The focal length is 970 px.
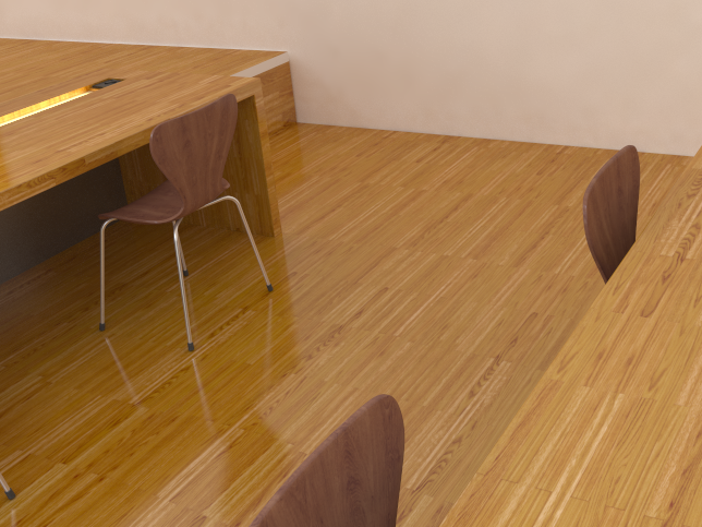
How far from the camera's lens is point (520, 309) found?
2971 mm

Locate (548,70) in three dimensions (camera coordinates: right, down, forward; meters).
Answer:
(0.88, -0.86, 4.20)

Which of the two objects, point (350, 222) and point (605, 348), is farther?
point (350, 222)

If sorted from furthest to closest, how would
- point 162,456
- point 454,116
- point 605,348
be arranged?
point 454,116 → point 162,456 → point 605,348

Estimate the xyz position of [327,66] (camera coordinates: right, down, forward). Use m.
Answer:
(-0.12, -0.98, 4.80)

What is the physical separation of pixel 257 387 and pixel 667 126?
2.27 m

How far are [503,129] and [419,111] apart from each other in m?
0.44

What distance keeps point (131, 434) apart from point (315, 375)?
51cm

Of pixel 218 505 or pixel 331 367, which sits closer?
pixel 218 505

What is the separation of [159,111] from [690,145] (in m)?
2.23

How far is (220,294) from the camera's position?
3292 mm

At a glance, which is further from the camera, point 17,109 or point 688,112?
point 688,112

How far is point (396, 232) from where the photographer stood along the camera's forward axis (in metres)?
3.60

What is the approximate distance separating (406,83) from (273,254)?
1.46 m

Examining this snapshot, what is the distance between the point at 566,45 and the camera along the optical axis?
411 centimetres

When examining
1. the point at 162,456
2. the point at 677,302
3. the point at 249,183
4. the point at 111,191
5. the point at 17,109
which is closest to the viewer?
the point at 677,302

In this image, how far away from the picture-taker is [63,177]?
277cm

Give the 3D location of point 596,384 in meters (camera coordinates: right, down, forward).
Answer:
(0.38, 0.19, 1.48)

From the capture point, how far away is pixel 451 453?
2.36 metres

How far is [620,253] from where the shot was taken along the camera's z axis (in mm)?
2142

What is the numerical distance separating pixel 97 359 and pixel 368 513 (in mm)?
1810

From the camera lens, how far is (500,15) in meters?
4.21

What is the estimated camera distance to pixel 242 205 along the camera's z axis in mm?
3703
